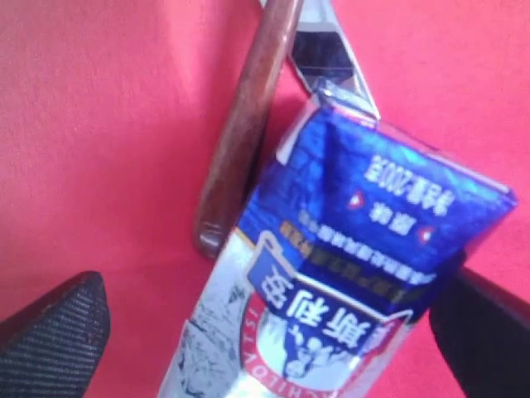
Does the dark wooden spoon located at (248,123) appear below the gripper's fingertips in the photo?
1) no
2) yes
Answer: 1)
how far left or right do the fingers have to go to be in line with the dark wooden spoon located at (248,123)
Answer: 0.6 cm to the left
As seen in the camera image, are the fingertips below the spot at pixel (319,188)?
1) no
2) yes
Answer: 2)
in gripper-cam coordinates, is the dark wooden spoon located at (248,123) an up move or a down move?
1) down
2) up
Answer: 2)
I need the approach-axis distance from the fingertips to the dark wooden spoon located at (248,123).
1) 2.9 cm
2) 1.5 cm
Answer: 2)
